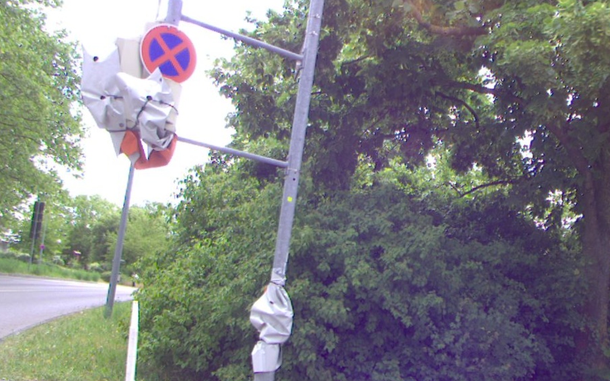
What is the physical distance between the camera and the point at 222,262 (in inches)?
307

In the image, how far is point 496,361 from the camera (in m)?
7.38

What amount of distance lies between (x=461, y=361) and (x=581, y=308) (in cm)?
283

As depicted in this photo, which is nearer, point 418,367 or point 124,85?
point 124,85

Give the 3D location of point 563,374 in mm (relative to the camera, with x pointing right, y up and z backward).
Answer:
(3603, -2446, -8718)

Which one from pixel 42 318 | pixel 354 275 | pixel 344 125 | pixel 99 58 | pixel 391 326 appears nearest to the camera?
pixel 99 58

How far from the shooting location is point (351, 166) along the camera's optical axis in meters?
9.59

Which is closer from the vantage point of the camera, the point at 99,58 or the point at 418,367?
the point at 99,58

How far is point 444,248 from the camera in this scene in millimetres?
9009

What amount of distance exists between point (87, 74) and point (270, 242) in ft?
9.17

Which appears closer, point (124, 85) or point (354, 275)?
point (124, 85)

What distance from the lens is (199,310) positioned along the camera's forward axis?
25.1 ft

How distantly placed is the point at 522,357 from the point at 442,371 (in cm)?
100

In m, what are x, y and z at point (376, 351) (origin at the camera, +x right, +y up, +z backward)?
(0.89, -1.90, -8.02)

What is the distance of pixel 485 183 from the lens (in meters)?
11.9

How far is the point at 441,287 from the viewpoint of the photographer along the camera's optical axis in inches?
300

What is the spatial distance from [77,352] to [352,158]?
15.3 ft

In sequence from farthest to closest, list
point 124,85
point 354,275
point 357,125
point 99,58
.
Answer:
point 357,125 → point 354,275 → point 99,58 → point 124,85

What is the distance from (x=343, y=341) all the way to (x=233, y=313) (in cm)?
132

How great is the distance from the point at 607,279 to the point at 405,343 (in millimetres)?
3341

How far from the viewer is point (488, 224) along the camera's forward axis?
452 inches

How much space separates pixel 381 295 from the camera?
7.25 metres

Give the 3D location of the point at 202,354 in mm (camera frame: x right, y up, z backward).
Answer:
(-1191, -1856, -7787)
